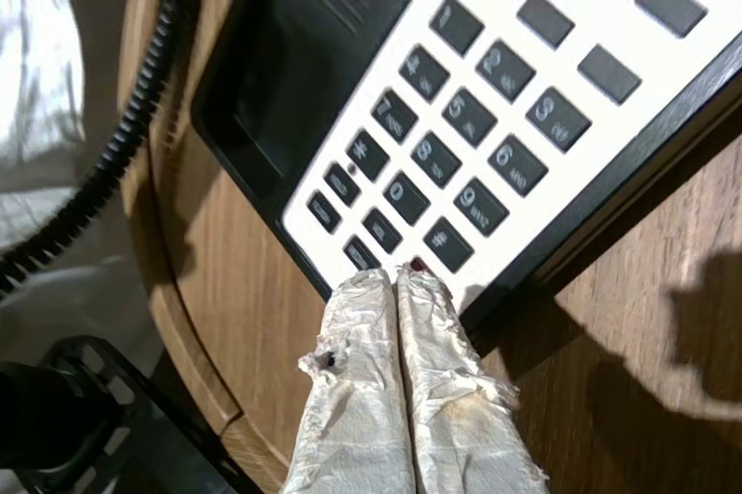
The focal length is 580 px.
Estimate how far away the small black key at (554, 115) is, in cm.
15.8
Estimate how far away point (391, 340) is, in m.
0.101
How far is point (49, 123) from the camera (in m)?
0.432
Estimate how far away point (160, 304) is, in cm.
30.0
